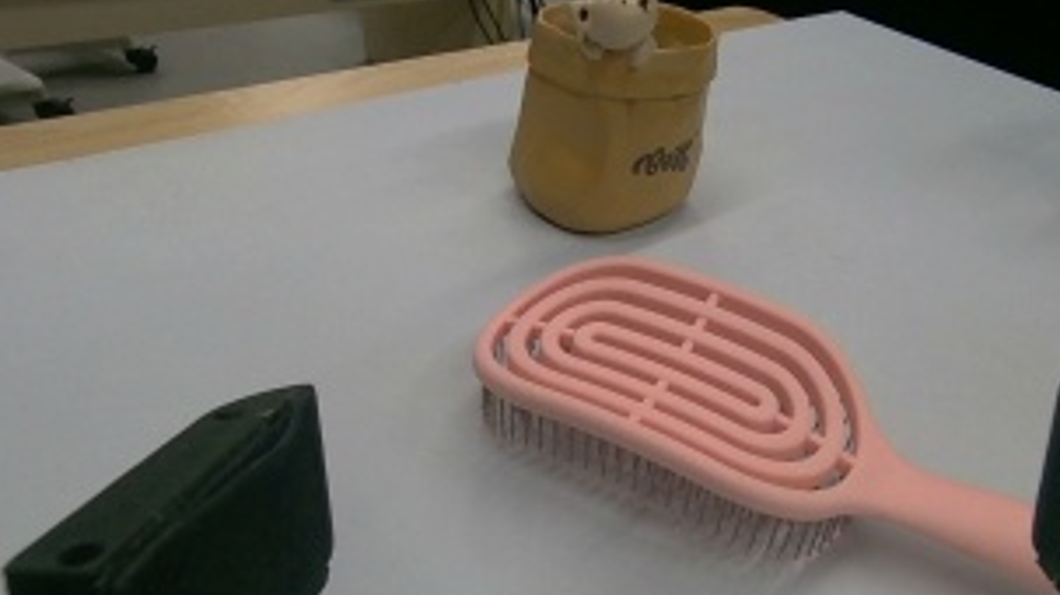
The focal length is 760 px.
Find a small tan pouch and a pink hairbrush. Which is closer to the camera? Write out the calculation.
Small tan pouch: pixel (613, 113), depth ≈ 29.4 cm
Pink hairbrush: pixel (683, 404), depth ≈ 20.2 cm
Comparison: 20.2 < 29.4
Closer: pink hairbrush
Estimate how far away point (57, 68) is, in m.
1.790
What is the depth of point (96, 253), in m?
0.279
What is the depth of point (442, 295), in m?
0.284
